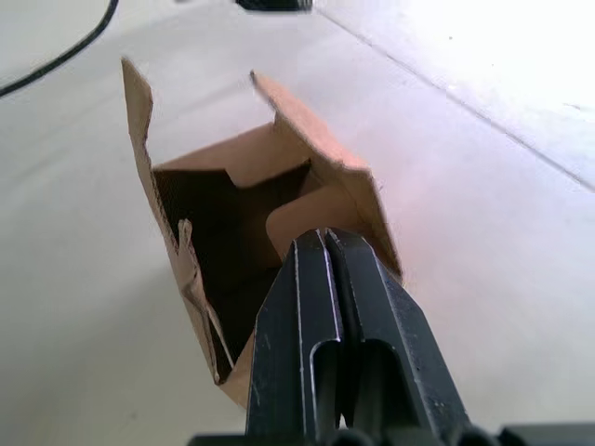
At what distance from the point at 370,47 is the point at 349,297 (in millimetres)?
300

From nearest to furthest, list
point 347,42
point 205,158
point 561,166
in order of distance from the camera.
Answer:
1. point 205,158
2. point 561,166
3. point 347,42

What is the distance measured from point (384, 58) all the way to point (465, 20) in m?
0.094

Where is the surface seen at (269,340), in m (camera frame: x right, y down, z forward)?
(-0.005, 0.020, 0.061)

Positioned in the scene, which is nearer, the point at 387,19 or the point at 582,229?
the point at 582,229

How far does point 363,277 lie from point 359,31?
0.318 m

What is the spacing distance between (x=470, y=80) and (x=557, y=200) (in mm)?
121

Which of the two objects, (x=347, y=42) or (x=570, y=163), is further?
(x=347, y=42)

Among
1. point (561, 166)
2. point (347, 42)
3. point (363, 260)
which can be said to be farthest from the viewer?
point (347, 42)

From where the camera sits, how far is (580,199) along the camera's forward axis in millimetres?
205

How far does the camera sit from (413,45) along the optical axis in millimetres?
309

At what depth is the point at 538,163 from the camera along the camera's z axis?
0.224 metres

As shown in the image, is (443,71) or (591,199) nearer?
(591,199)

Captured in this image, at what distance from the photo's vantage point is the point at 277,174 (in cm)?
14.5

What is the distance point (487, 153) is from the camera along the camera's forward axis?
235mm

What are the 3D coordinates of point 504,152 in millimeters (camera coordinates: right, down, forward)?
(134, -44, 233)

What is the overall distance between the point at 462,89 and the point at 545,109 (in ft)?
0.187

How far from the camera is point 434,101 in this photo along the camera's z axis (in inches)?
10.59

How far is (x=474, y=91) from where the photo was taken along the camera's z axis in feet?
0.889

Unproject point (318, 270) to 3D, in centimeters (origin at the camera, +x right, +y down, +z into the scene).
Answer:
(0.4, 1.0, 7.1)

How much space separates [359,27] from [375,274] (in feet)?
1.055

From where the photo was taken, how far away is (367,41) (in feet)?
1.043

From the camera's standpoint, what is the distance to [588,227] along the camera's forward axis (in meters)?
0.194
